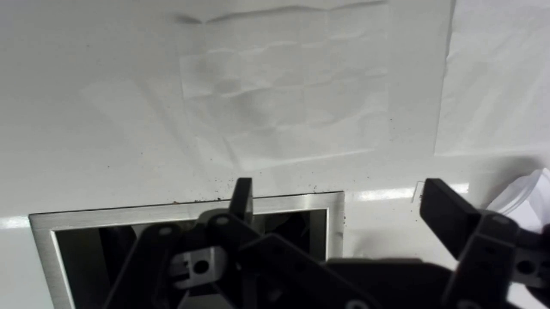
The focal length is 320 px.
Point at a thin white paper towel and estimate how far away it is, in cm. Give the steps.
Pixel: (283, 65)
Edge pixels: (182, 86), (386, 83)
Size in the image = √((386 − 182)² + (86 − 83)²) = 204 px
Actual size ≈ 17.6 cm
Distance = focal length × actual size / size in the image = 320 × 17.6 / 204 = 27.6 cm
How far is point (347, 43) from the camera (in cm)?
26.6
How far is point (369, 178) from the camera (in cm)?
30.7
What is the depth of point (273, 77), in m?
0.268
